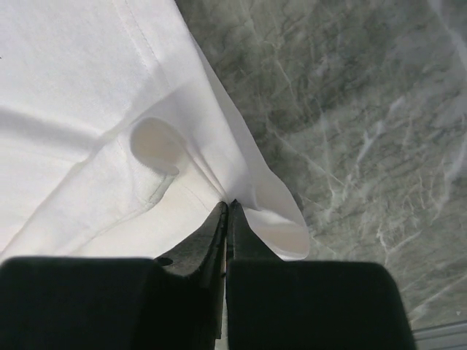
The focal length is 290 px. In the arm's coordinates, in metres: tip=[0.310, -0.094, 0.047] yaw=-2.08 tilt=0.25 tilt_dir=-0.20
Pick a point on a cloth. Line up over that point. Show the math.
Cloth: at (125, 138)
Going straight down, the gripper lands at: (233, 185)
Gap right in the picture ≈ -0.065 m
Gap up in the picture ≈ 0.020 m
Picture right, in the arm's axes = (cos(yaw), sin(yaw)) = (cos(-2.08), sin(-2.08)) = (-0.487, -0.873)
Picture up, in the arm's axes = (-sin(yaw), cos(yaw)) = (0.873, -0.487)
Move = gap right × picture right + gap up × picture up = -0.065 × (-0.487, -0.873) + 0.020 × (0.873, -0.487) = (0.049, 0.047) m
Goal = tip + move = (0.310, -0.094) + (0.049, 0.047) = (0.359, -0.047) m
Length of the move = √(0.049² + 0.047²) = 0.068 m
Lined up before moving (within 0.02 m)? 0.068 ≥ 0.02, so no
